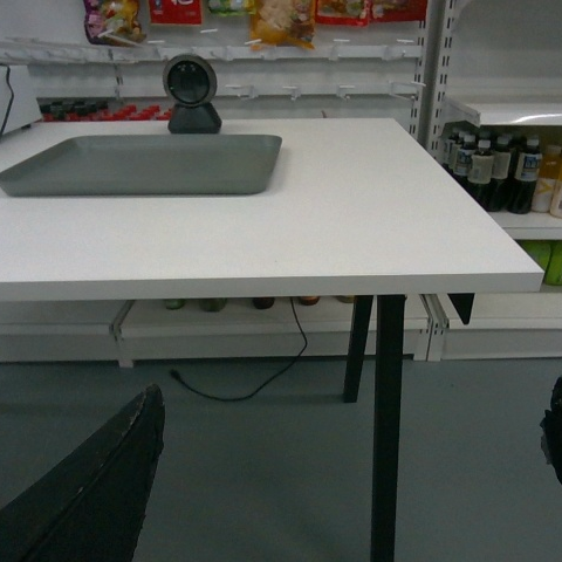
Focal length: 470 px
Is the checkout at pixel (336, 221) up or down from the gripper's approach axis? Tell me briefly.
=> Move down.
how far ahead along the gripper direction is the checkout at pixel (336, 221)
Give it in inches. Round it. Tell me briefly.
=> 16 in forward.
